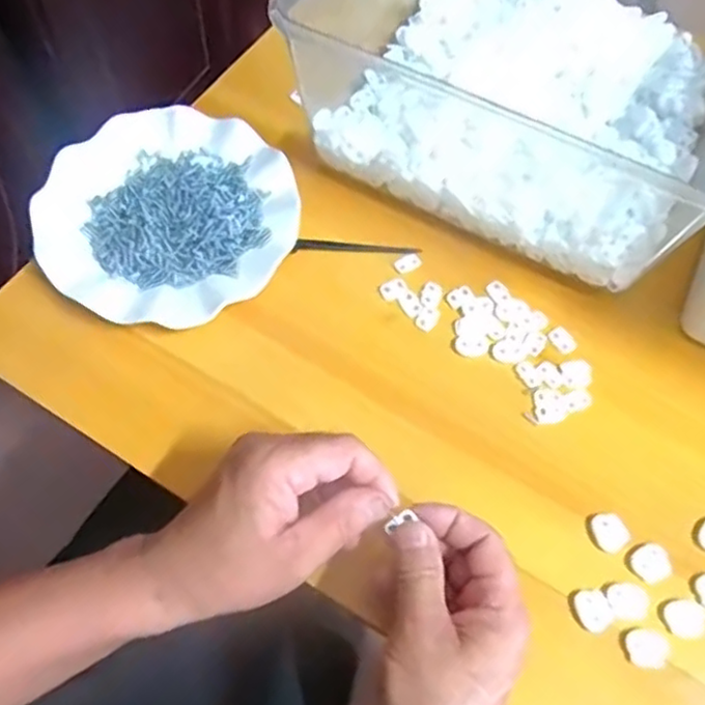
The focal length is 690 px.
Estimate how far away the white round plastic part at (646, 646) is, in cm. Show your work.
Edge pixels: (623, 648), (670, 648)
Physical size ≈ 2.6 cm
Size in the image = 670 − 623 = 47 px
Depth = focal length × physical size / size in the image = 690 × 2.6 / 47 = 38.2 cm
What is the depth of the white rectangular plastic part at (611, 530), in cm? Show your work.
Edge pixels: (588, 533), (630, 533)
Physical size ≈ 2.6 cm
Size in the image = 630 − 588 = 42 px
Depth = focal length × physical size / size in the image = 690 × 2.6 / 42 = 42.7 cm
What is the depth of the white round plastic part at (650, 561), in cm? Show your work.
Edge pixels: (627, 563), (671, 563)
Physical size ≈ 2.6 cm
Size in the image = 671 − 627 = 44 px
Depth = focal length × physical size / size in the image = 690 × 2.6 / 44 = 40.8 cm
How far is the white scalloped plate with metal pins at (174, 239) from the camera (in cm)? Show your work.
Edge pixels: (28, 212), (300, 212)
Physical size ≈ 19.8 cm
Size in the image = 300 − 28 = 272 px
Depth = focal length × physical size / size in the image = 690 × 19.8 / 272 = 50.2 cm
